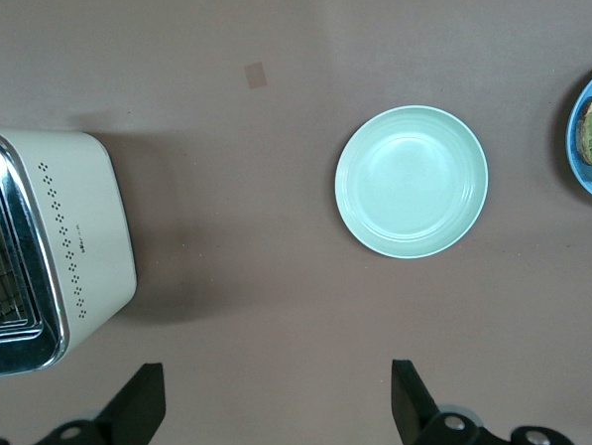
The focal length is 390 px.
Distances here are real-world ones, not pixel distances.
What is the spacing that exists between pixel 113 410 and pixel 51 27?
55.9 cm

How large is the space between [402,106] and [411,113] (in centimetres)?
2.0

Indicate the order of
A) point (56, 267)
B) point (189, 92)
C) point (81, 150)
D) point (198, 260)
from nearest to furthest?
1. point (56, 267)
2. point (81, 150)
3. point (189, 92)
4. point (198, 260)

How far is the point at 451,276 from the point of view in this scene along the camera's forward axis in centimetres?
54.4

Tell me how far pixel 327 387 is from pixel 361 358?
71mm

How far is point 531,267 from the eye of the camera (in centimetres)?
53.6

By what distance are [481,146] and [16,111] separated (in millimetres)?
629

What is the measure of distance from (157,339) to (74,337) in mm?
187

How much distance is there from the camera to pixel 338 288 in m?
0.554

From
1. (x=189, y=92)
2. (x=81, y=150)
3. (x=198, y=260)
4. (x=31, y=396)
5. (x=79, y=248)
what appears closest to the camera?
(x=79, y=248)

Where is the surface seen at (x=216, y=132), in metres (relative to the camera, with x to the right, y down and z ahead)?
(-0.107, -0.121, 0.519)

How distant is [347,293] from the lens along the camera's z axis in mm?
555

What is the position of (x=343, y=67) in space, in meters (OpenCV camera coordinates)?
(0.062, -0.201, 0.496)

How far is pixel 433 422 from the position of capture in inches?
4.17

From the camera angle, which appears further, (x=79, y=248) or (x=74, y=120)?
(x=74, y=120)

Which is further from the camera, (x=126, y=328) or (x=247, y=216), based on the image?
(x=126, y=328)

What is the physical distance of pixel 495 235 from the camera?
20.85 inches

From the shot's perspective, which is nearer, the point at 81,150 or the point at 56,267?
the point at 56,267

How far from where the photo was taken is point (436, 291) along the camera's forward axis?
0.549m

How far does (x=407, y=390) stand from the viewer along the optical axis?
0.406ft

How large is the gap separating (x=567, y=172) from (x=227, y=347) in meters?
0.541

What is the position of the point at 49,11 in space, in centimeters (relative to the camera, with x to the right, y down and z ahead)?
(-31.7, -27.1, 49.9)

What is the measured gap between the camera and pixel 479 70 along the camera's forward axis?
490 mm
